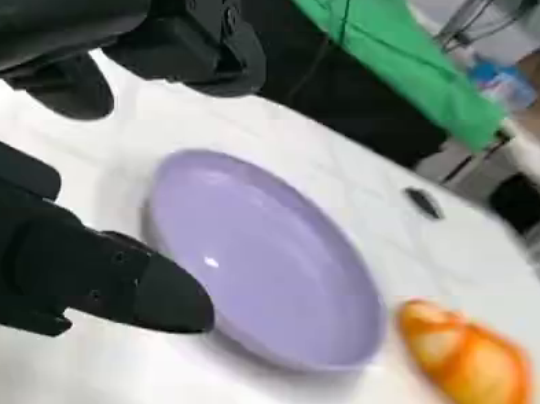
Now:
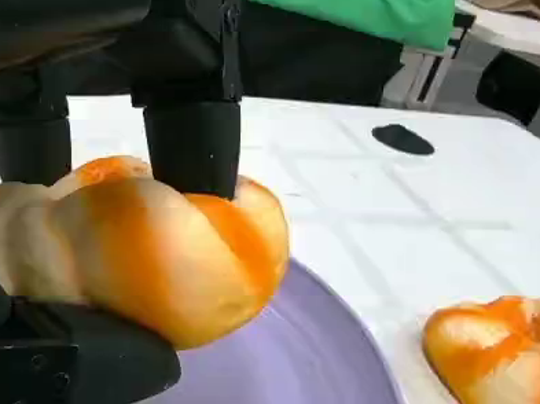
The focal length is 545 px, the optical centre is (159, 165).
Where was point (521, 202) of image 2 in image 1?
[486, 276]
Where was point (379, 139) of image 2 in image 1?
[410, 196]
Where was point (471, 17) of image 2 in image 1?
[511, 135]
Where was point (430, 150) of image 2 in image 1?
[442, 217]
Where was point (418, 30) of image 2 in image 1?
[464, 129]
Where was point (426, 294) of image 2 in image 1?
[407, 295]
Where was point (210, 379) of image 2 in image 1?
[287, 279]
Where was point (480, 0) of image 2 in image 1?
[526, 122]
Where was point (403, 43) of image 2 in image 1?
[448, 134]
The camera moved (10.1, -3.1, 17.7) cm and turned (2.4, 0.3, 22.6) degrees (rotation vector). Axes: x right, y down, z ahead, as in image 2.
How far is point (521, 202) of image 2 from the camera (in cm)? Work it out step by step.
Same point in image 1: (486, 276)
Lens distortion: too large to triangulate
Depth ≈ 43.8 cm
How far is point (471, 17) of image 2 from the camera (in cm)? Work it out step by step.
Same point in image 1: (511, 135)
Lens distortion: too large to triangulate
Depth ≈ 73.8 cm
